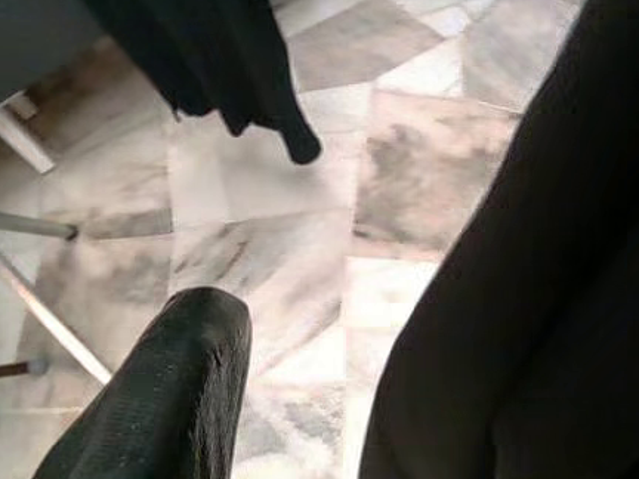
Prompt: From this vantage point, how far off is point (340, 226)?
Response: 36.2in

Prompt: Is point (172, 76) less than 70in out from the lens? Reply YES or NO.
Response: YES

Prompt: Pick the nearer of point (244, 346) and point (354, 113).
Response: point (244, 346)

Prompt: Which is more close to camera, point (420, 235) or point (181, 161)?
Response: point (420, 235)

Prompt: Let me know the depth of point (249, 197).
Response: 40.1in

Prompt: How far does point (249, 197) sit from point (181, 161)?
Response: 7.6in

